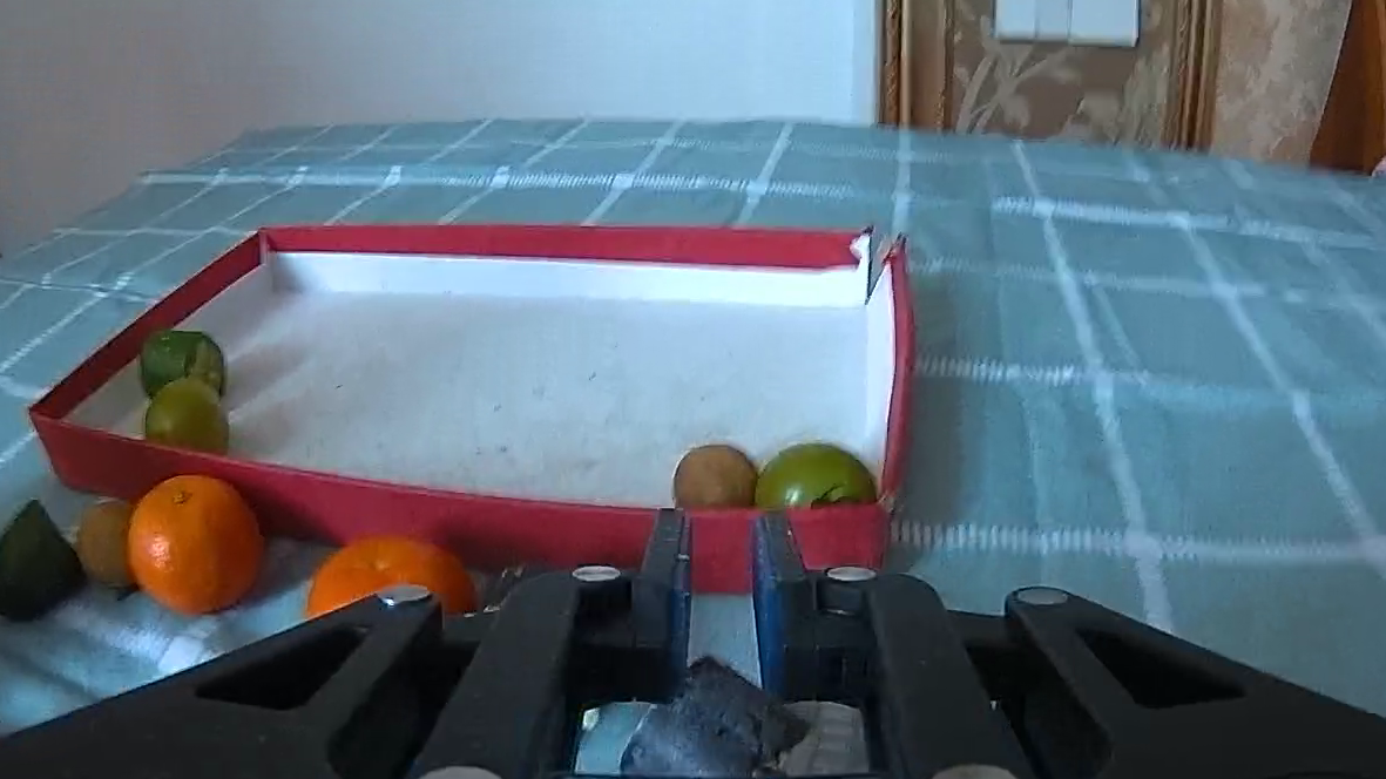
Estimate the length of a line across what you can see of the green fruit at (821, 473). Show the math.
Real size: about 3.1 cm
Edge pixels: (758, 477), (868, 471)
Size in pixels = sqrt((868 - 758)^2 + (477 - 471)^2) = 110 px
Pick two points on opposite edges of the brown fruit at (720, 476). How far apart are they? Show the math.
Real size: about 2.4 cm
Edge pixels: (674, 476), (757, 476)
Size in pixels = 757 - 674 = 83 px
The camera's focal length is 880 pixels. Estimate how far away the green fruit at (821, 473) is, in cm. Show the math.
Depth = focal length * real size / size in pixels = 880 * 3.1 / 110 = 24.8 cm
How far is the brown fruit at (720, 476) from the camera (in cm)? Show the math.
Depth = focal length * real size / size in pixels = 880 * 2.4 / 83 = 25.4 cm
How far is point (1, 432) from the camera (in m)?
0.309
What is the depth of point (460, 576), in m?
0.209
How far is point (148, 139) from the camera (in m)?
0.921
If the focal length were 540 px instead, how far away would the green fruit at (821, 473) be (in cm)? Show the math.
Depth = focal length * real size / size in pixels = 540 * 3.1 / 110 = 15.2 cm
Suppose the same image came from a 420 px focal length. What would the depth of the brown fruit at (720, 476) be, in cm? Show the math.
Depth = focal length * real size / size in pixels = 420 * 2.4 / 83 = 12.1 cm
